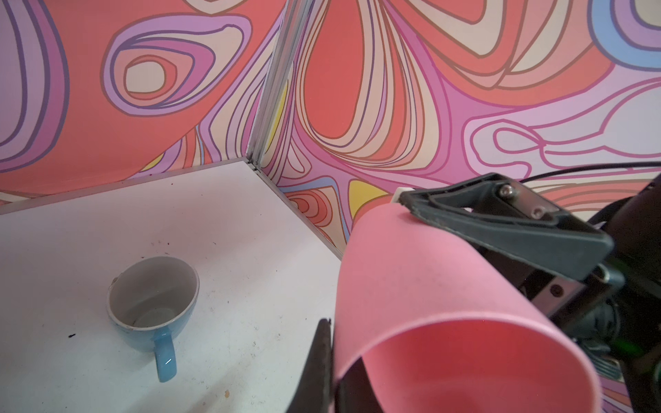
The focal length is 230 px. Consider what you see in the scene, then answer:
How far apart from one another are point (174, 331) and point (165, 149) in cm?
37.8

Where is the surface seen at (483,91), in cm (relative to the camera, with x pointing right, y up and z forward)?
(24.1, 16.6, 36.8)

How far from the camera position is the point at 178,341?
0.316m

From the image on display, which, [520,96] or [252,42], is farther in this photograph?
[252,42]

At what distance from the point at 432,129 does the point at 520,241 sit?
371mm

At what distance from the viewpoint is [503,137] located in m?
0.370

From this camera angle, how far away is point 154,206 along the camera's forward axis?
43.3cm

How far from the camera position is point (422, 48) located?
1.302 feet

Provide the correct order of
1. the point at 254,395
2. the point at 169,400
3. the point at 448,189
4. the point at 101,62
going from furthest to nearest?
the point at 101,62
the point at 254,395
the point at 169,400
the point at 448,189

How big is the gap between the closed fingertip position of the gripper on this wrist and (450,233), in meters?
0.066

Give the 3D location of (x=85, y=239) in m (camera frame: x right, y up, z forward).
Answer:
(-0.374, -0.052, 0.350)

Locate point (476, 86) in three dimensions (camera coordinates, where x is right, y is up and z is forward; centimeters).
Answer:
(23.1, 17.5, 37.0)

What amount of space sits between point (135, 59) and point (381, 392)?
515 mm

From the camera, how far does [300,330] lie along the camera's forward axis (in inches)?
15.76

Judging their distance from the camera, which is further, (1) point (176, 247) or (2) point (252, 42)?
(2) point (252, 42)

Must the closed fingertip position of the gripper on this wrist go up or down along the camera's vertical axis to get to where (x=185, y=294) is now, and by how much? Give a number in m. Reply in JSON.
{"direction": "down", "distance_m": 0.058}

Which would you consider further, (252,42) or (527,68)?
(252,42)

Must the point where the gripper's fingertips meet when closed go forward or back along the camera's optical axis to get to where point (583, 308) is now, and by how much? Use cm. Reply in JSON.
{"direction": "forward", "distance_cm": 2.1}

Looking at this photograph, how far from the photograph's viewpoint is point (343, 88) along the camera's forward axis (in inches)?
19.60

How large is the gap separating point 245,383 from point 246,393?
1.2cm

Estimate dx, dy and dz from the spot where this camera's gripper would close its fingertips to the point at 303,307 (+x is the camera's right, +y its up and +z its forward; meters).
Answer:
(-0.054, -0.132, 0.338)

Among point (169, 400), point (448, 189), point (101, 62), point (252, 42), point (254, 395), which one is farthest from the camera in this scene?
point (252, 42)

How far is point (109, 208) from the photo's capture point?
39.5 cm

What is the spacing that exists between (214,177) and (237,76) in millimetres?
220

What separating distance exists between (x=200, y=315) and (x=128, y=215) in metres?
0.214

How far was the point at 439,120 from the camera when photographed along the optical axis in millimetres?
413

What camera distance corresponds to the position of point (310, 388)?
6.1cm
